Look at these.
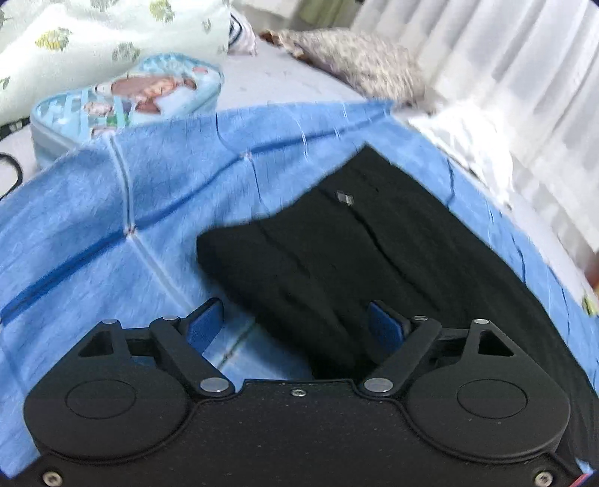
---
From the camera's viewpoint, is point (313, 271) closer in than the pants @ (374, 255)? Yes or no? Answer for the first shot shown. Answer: yes
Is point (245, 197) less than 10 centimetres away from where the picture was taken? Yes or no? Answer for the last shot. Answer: no
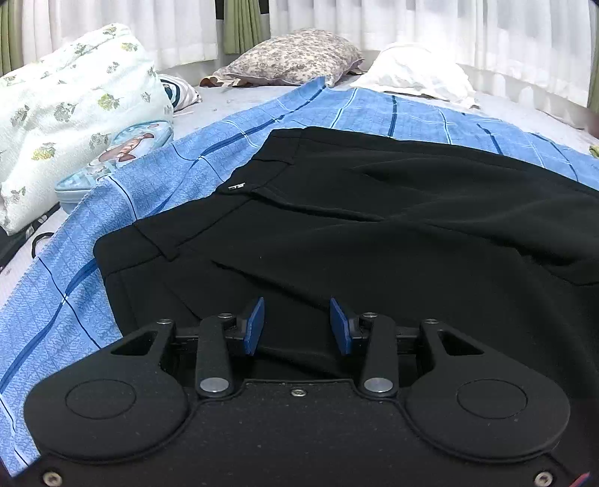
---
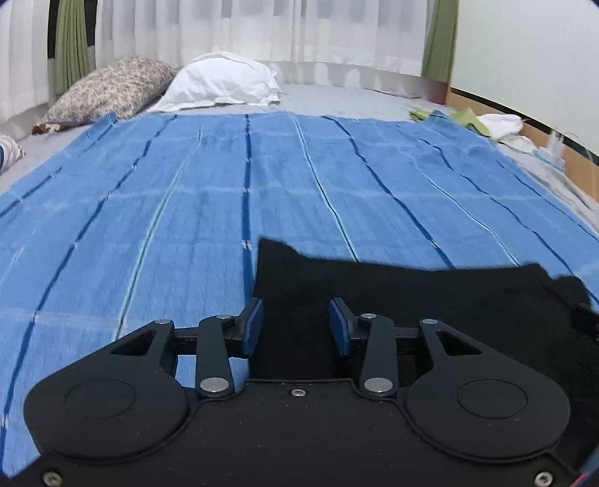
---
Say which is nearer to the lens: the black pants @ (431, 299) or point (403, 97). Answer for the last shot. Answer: black pants @ (431, 299)
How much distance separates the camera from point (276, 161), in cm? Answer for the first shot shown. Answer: 25
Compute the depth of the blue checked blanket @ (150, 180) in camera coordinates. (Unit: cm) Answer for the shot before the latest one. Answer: 26
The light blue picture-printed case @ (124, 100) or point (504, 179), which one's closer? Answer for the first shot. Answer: light blue picture-printed case @ (124, 100)
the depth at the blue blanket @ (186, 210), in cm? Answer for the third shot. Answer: 31
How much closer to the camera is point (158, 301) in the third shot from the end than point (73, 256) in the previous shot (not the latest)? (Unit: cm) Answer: 5
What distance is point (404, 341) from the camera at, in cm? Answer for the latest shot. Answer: 9
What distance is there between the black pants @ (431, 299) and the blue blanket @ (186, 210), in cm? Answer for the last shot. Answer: 27
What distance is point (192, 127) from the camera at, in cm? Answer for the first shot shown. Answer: 20
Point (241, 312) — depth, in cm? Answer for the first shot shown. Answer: 15
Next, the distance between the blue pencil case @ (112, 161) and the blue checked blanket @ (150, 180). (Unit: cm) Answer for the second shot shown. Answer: 6
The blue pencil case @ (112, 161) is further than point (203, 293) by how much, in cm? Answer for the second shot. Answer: 10
